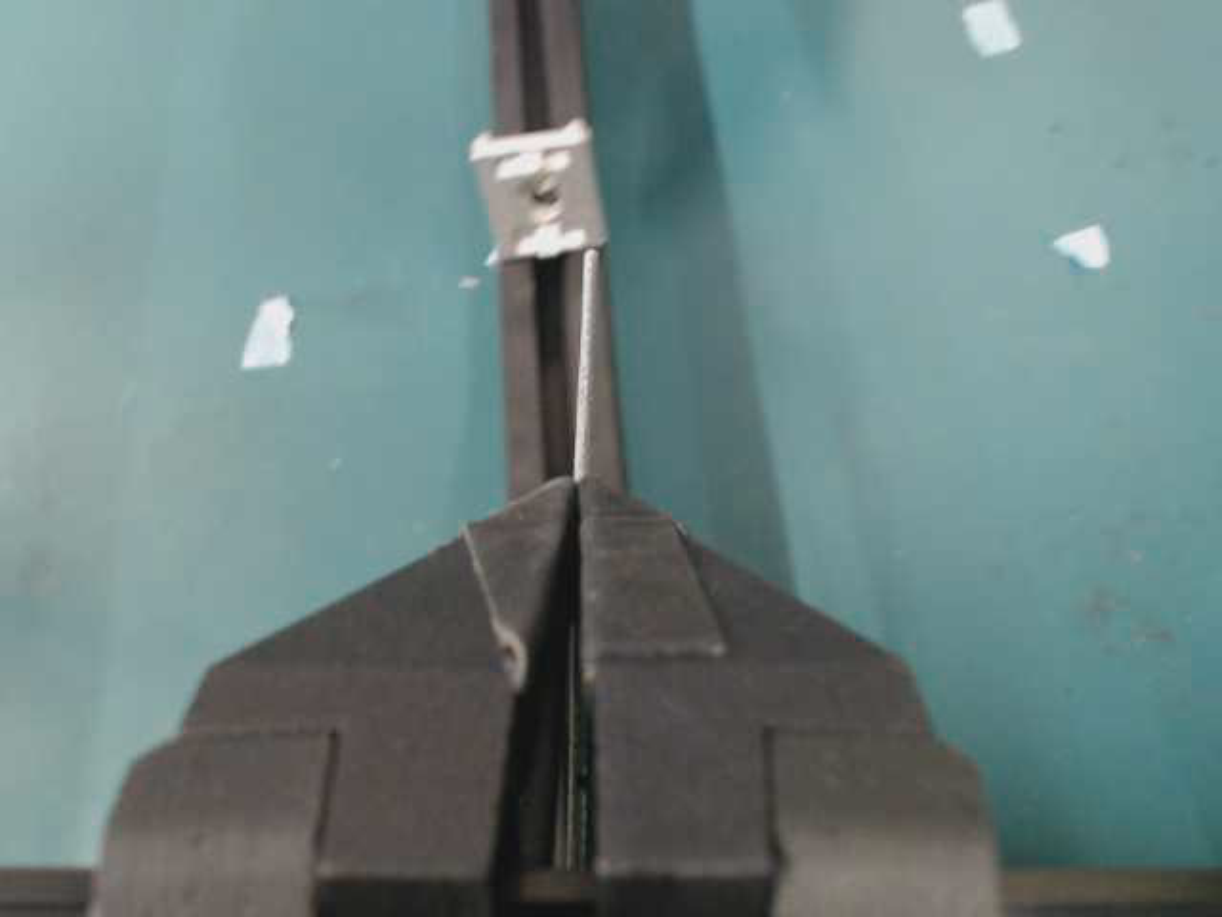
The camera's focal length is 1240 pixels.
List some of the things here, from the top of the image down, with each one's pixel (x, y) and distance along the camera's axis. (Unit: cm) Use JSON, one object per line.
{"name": "metal rail", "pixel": [537, 46], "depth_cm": 26.9}
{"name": "silver metal block", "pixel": [541, 193], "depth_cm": 22.0}
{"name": "white paper scrap", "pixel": [1087, 247], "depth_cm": 26.6}
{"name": "white paper scrap", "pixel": [268, 344], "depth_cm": 27.8}

